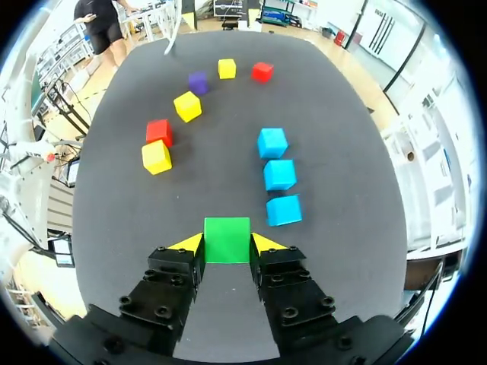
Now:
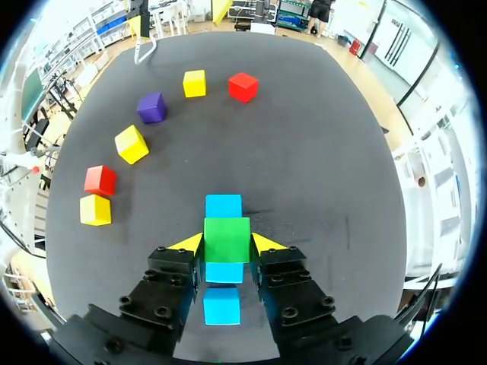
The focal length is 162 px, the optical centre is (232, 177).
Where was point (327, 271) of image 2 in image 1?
[343, 189]
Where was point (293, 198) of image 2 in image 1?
[309, 139]
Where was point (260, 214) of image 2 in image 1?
[291, 148]
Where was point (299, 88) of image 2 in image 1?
[299, 73]
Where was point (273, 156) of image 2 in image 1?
[291, 114]
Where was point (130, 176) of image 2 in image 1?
[187, 130]
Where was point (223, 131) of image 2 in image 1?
[255, 100]
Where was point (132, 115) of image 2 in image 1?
[174, 91]
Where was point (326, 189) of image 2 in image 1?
[328, 135]
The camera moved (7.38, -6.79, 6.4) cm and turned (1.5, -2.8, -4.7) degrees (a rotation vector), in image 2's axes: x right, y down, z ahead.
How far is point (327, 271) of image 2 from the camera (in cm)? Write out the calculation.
In image 1: (343, 189)
Lens distortion: too large to triangulate
Depth by eye ≈ 13.7 cm
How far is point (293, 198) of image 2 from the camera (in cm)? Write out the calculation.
In image 1: (309, 139)
Lens distortion: too large to triangulate
Depth by eye ≈ 16.7 cm
